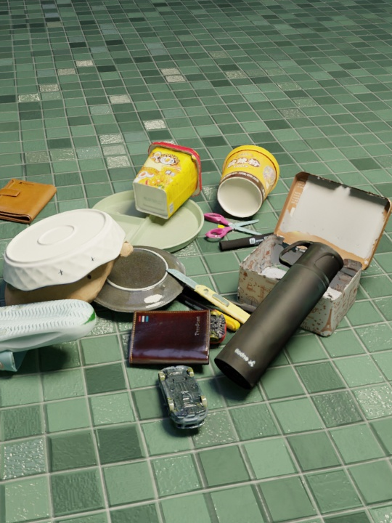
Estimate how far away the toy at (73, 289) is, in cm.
107.9
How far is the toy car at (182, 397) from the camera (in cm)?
94.0
